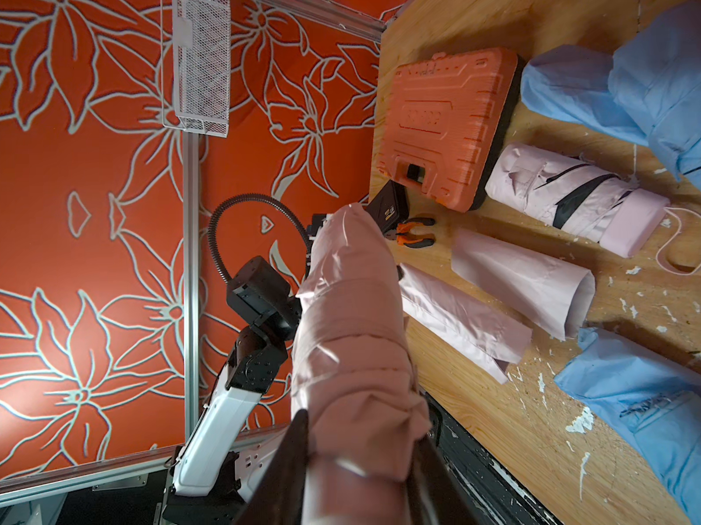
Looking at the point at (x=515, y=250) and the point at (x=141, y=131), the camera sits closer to the point at (x=515, y=250).
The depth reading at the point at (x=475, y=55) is 14.5 in.
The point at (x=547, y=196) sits 11.8 in from the camera.
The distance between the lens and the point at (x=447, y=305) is 12.9 in.
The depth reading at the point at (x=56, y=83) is 21.7 in.
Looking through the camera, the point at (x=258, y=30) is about 25.9 in away.
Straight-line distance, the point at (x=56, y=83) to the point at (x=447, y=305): 30.7 in.
